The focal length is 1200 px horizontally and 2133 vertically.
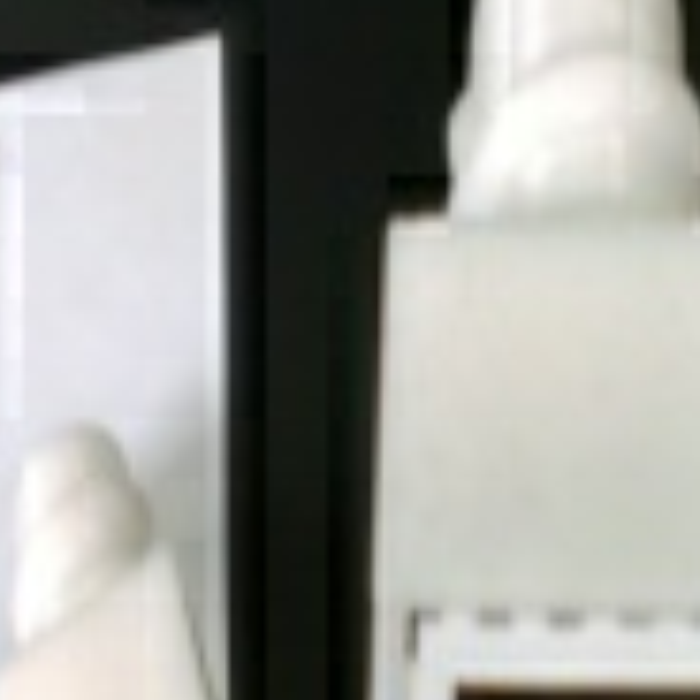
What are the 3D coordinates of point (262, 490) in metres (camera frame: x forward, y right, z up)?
(0.234, -0.017, -0.015)

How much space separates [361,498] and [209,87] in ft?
0.245

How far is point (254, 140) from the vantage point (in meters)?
0.269

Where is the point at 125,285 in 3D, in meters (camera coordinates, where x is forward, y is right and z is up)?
(0.259, -0.046, 0.007)

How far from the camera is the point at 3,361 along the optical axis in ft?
0.843

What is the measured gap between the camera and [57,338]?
257 mm

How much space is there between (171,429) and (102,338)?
21 mm

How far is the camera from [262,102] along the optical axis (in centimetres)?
27.3

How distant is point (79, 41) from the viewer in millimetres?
289

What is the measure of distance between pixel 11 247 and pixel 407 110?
0.278 ft

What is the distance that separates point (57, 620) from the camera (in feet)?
0.629

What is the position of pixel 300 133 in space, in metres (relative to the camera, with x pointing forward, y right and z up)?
(0.268, -0.010, 0.026)

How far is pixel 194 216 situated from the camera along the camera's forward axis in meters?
0.263

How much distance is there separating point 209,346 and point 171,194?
27 mm

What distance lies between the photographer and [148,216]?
265 mm

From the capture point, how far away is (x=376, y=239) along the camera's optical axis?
25.3 centimetres

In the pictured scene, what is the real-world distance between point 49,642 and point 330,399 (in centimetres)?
6.8
